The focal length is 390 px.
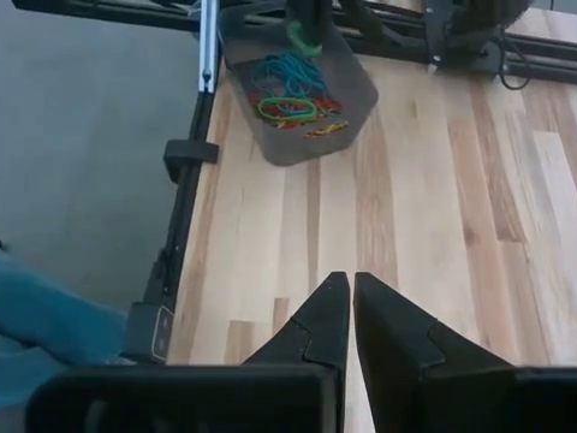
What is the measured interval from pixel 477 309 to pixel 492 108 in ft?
1.015

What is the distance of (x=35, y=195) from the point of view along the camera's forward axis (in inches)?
51.92

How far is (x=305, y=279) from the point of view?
419mm

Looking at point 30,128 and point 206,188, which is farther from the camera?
point 30,128

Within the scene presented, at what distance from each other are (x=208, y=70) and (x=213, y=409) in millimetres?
527

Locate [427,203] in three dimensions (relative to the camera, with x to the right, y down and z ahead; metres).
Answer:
(0.173, -0.016, 0.473)

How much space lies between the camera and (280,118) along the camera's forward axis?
46.7cm

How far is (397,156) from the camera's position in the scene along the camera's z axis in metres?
0.501

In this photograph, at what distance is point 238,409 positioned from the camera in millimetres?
36

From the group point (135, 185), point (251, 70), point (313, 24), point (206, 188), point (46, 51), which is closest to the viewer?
point (313, 24)

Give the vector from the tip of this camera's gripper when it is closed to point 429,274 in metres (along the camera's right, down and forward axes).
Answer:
(0.143, 0.047, 0.324)

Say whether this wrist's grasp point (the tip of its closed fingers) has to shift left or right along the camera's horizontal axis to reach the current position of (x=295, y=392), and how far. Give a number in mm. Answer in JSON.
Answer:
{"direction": "left", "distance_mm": 17}

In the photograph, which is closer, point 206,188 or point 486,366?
point 486,366

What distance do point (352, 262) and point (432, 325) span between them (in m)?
0.365

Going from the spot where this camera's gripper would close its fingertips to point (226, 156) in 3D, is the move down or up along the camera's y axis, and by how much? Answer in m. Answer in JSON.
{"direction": "up", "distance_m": 0.091}

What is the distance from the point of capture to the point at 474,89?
568 mm

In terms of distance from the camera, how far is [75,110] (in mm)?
1482

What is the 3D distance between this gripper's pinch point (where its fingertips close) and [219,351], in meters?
0.307

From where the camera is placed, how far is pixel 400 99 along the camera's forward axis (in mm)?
547

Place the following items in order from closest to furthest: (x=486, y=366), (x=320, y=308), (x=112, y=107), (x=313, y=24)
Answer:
1. (x=486, y=366)
2. (x=320, y=308)
3. (x=313, y=24)
4. (x=112, y=107)

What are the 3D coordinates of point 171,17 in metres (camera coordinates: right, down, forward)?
(-0.164, -0.279, 0.556)

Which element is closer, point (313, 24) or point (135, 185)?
point (313, 24)

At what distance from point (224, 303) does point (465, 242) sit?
0.948 feet

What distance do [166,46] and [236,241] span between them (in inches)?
59.23

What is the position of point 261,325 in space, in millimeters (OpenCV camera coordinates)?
(-27, 110, 394)

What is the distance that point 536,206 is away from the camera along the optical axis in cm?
48.5

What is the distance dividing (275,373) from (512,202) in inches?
21.11
